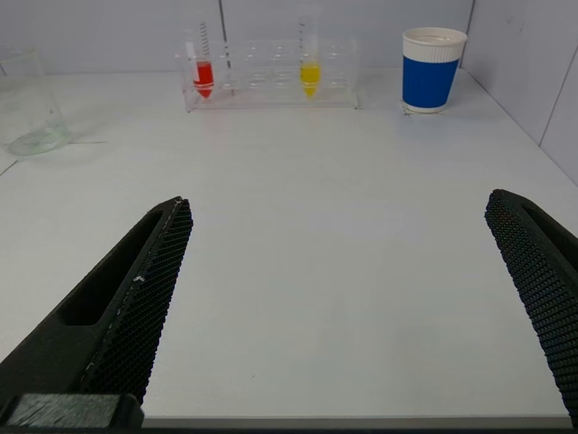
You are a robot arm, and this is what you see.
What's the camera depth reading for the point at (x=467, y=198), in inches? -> 13.9 inches
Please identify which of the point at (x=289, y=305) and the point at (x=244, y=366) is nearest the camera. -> The point at (x=244, y=366)
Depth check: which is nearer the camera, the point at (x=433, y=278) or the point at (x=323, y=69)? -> The point at (x=433, y=278)
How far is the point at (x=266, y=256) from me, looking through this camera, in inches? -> 11.9 inches
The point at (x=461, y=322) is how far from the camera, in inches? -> 9.5 inches
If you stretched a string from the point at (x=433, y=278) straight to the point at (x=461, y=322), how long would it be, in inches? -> 1.5 inches
